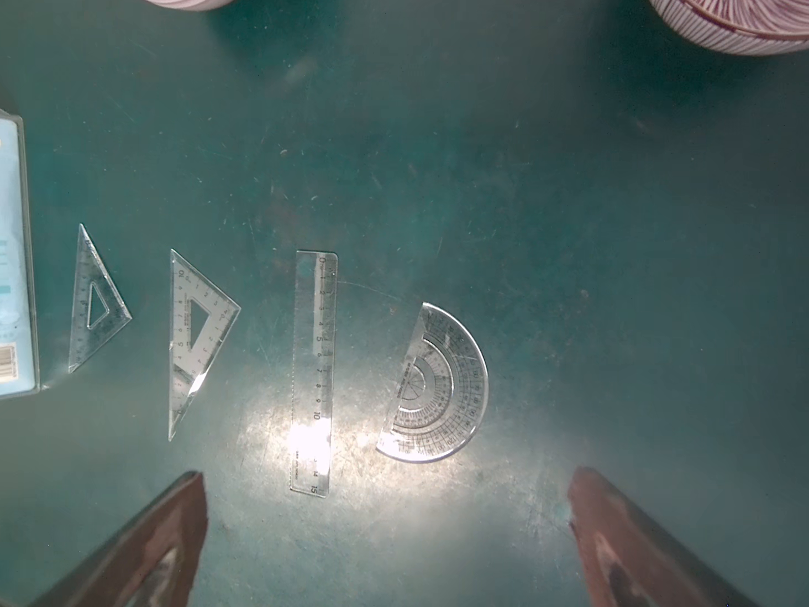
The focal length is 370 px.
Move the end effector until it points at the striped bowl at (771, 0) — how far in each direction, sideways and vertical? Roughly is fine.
15 cm to the right, 12 cm up
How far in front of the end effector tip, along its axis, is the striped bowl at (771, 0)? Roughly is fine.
11 cm
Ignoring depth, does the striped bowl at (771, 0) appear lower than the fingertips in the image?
no
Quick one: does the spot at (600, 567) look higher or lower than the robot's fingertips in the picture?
lower
